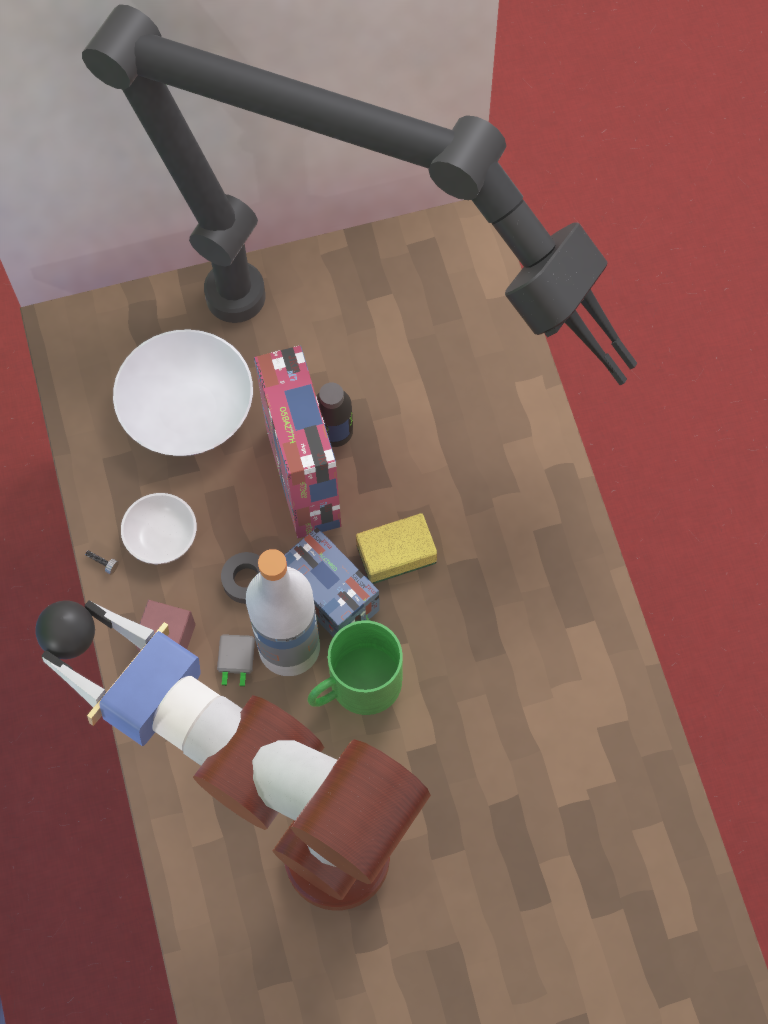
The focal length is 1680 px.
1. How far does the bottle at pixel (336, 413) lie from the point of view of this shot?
2.09 m
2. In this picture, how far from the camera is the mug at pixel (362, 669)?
2.05 m
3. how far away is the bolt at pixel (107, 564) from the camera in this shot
2.09 m
